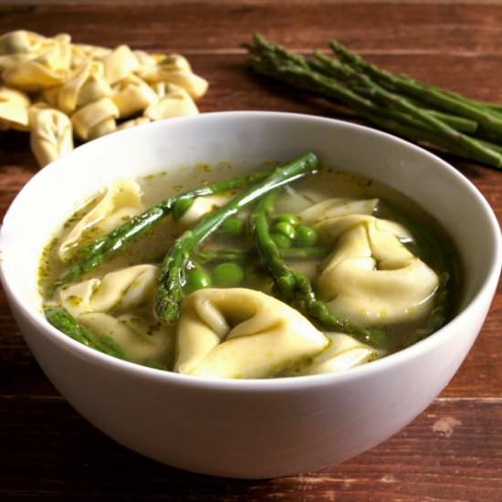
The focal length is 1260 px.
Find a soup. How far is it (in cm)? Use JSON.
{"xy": [251, 270], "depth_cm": 38.9}
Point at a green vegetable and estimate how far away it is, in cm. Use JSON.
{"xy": [142, 225], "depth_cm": 41.0}
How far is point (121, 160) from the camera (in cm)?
42.4
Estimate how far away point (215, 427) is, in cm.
31.5
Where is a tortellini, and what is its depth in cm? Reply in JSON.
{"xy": [242, 335], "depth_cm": 35.5}
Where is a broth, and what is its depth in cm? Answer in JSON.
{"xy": [255, 266], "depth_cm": 39.1}
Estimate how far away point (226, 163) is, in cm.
44.2
